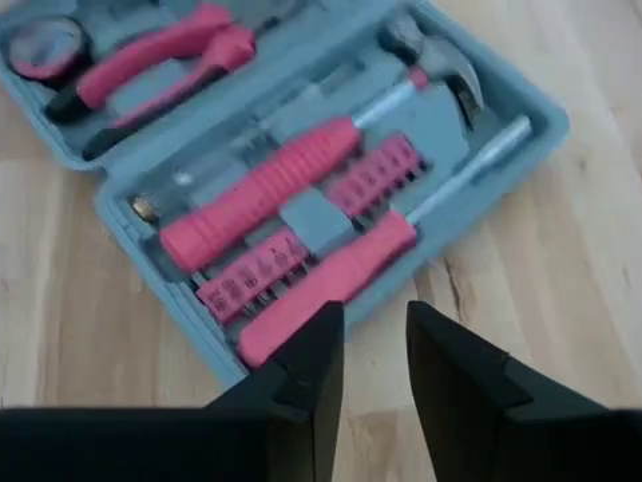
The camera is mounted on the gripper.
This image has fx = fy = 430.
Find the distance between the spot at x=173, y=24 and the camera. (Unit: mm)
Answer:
250 mm.
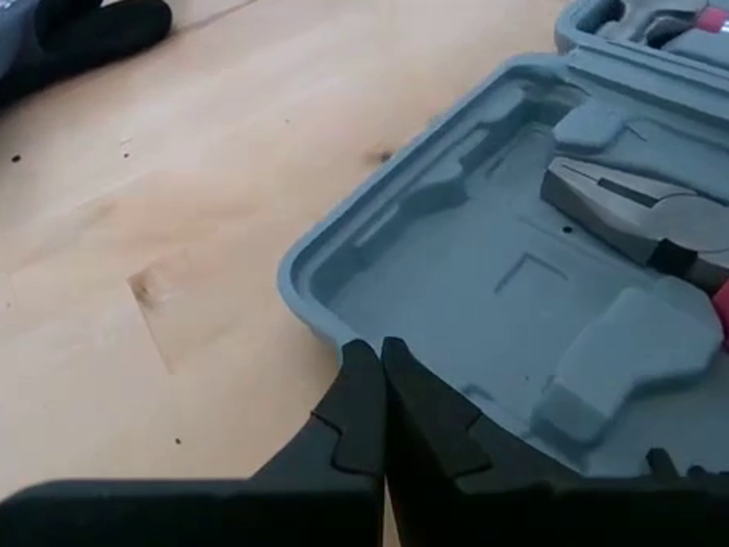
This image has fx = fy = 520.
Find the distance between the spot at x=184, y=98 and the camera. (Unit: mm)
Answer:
222 mm.
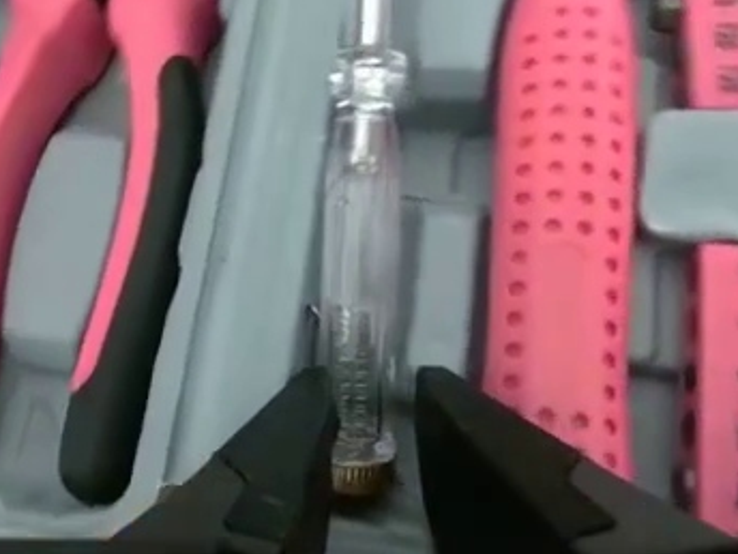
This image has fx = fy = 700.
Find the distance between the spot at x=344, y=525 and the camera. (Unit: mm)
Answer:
102 mm.
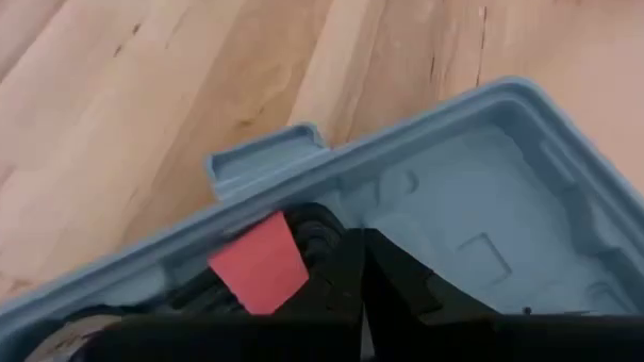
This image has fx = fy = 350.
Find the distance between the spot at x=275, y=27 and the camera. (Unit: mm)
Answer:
171 mm.
